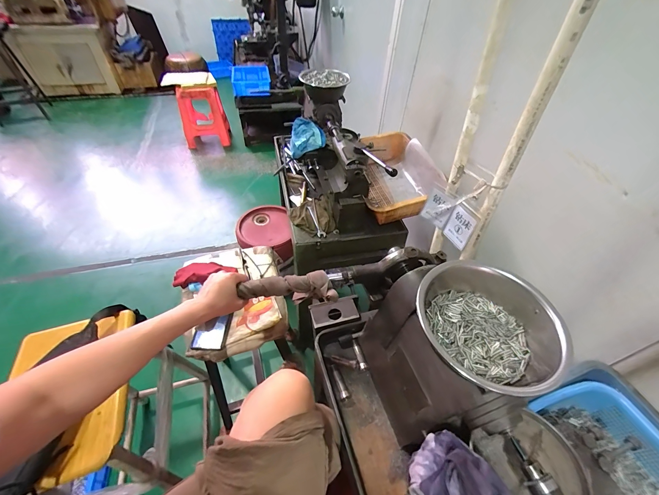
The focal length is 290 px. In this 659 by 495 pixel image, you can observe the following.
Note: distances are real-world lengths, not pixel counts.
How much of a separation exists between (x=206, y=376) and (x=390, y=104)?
1.607 metres

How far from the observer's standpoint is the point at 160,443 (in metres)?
0.701

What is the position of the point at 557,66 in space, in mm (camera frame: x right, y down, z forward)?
(296, -235, 373)

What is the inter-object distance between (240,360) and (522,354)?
1.252 m

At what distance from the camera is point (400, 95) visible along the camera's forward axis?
4.856 ft

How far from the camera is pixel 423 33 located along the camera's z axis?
114.3cm

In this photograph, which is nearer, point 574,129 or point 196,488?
point 196,488

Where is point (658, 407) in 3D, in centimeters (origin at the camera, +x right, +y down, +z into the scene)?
(62.5, 30.3, 54.5)

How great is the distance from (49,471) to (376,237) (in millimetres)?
864

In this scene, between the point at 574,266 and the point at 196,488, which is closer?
the point at 196,488

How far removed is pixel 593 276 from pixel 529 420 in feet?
1.353

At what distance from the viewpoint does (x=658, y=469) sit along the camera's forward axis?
478 millimetres

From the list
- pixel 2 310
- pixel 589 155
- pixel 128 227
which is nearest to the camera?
pixel 589 155

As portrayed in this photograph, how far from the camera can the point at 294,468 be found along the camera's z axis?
1.103 feet

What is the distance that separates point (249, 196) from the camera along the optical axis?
227.5 centimetres

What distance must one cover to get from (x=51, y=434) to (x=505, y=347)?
0.536 metres

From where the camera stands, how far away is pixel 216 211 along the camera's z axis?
210.7 cm

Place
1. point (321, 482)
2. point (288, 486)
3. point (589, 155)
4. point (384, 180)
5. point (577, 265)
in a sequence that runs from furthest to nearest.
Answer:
point (384, 180), point (577, 265), point (589, 155), point (321, 482), point (288, 486)

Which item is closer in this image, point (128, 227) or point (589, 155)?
point (589, 155)

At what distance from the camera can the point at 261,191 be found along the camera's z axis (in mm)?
2293

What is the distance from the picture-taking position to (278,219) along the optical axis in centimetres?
151.1

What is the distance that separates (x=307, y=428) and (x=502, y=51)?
38.21 inches

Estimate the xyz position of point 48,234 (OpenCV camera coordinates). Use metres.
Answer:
(-1.786, -0.085, 1.823)
